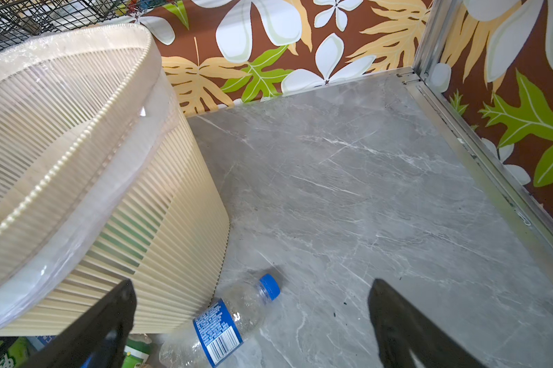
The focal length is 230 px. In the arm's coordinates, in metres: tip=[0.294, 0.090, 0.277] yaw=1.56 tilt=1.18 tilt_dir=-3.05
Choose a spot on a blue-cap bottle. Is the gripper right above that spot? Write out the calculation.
Blue-cap bottle: at (227, 323)
Spot straight below the gripper: (298, 345)
Offset right in the image ≈ -0.076 m
Offset up in the image ≈ 0.018 m
Image right, in the arm's axes = (cos(yaw), sin(yaw)) = (cos(1.56), sin(1.56)) = (0.011, 1.000)
Image up, in the arm's axes = (-sin(yaw), cos(yaw)) = (-1.000, 0.011)
Move = offset right · image right + offset up · image up = -0.076 · (0.011, 1.000) + 0.018 · (-1.000, 0.011) = (-0.019, -0.076) m
Goal = tip + move = (0.294, 0.090) + (-0.019, -0.076) = (0.275, 0.014) m
Length of the move = √((-0.019)² + (-0.076)²) = 0.078 m
Lined up (within 0.02 m)? 0.078 ≥ 0.02, so no
